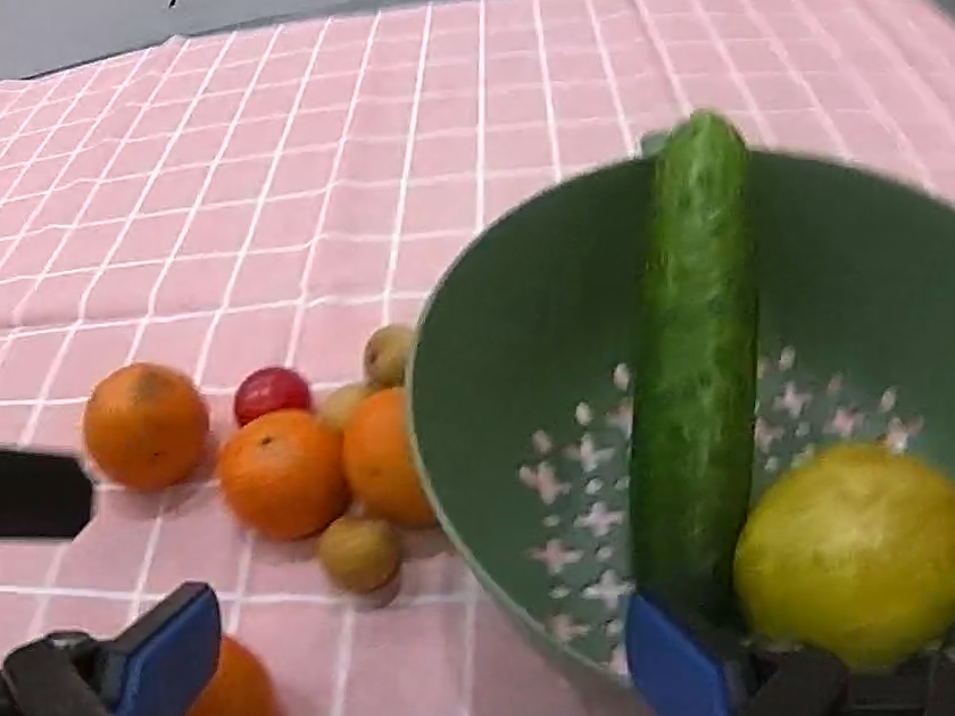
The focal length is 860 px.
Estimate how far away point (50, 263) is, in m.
0.424
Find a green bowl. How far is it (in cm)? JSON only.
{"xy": [905, 327], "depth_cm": 25.7}
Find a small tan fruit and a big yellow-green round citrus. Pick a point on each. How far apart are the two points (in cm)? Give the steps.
Small tan fruit: pixel (363, 554), depth: about 25.4 cm
Big yellow-green round citrus: pixel (855, 558), depth: about 18.7 cm
Offset in the image plane: about 12.4 cm
Depth offset = 25.4 - 18.7 = 6.7 cm
Straight-line distance = sqrt(offset in the image plane^2 + depth offset^2) = sqrt(12.4^2 + 6.7^2) = 14.1 cm
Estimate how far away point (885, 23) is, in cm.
49.0
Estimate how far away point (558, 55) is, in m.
0.497
